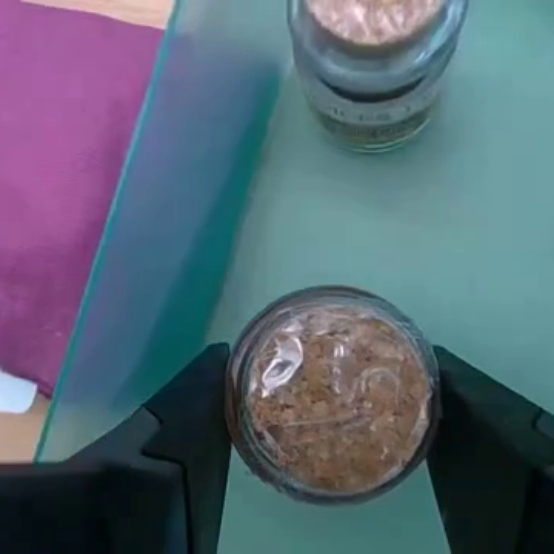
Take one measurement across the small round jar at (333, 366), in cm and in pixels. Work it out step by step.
Physical size ≈ 3.6 cm
Edge pixels: (333, 287), (333, 502)
Size in the image = 502 - 287 = 215 px
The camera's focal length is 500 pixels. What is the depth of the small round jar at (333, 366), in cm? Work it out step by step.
Depth = focal length × physical size / size in the image = 500 × 3.6 / 215 = 8.4 cm
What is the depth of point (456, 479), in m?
0.084
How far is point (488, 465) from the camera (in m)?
0.074
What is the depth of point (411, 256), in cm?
15.2
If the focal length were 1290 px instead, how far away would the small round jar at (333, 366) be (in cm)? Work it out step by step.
Depth = focal length × physical size / size in the image = 1290 × 3.6 / 215 = 21.6 cm
